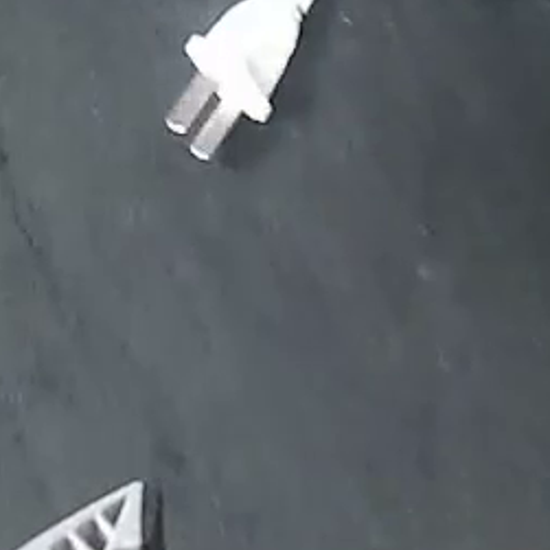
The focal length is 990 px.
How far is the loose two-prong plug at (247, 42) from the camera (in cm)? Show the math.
Actual size ≈ 1.9 cm
Endpoints: (211, 27), (290, 61)
Size in pixels = √((290 - 211)² + (61 - 27)²) = 86 px
Depth = focal length · actual size / size in pixels = 990 · 1.9 / 86 = 21.9 cm
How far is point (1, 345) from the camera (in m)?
0.254
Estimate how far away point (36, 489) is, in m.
0.250
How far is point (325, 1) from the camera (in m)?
0.226
